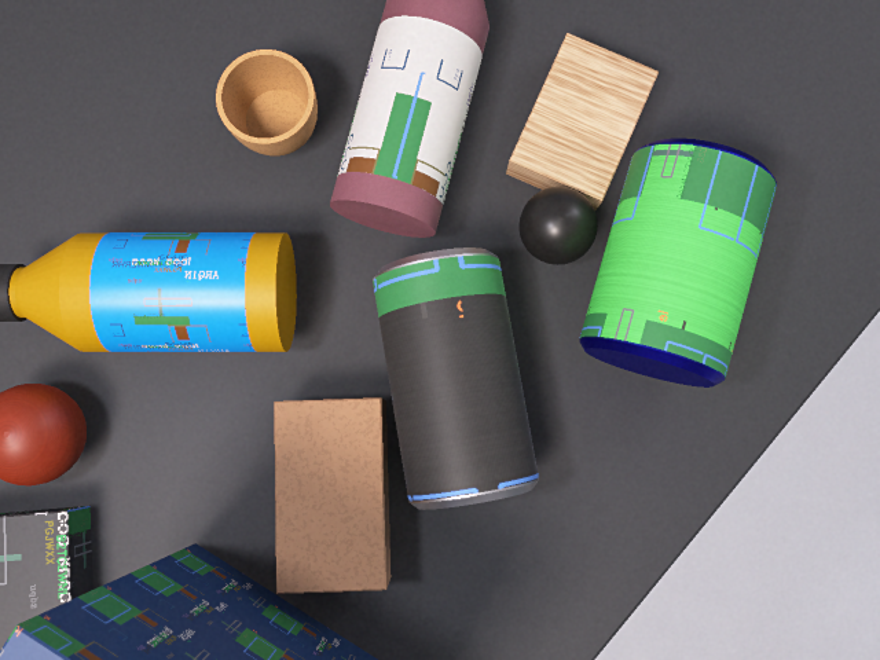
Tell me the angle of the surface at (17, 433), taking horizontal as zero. 10°
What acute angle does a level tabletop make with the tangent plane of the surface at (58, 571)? 0°
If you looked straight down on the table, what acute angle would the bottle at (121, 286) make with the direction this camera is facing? 90°
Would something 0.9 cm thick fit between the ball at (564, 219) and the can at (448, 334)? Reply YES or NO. YES
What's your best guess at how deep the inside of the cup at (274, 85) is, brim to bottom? 3.5 cm
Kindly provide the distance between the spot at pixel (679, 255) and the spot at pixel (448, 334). 11.5 cm
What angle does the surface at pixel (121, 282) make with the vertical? 90°
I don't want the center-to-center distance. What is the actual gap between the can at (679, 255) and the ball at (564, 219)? 0.7 cm
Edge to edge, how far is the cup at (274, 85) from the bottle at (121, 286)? 4.5 cm
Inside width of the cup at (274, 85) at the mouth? 4.5 cm
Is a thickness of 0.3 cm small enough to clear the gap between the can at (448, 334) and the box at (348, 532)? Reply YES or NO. YES
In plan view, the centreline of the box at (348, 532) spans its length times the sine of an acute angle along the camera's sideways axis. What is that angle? 2°
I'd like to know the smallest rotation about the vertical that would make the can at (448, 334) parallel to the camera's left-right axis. 80°
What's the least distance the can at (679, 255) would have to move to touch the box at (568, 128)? 0.6 cm
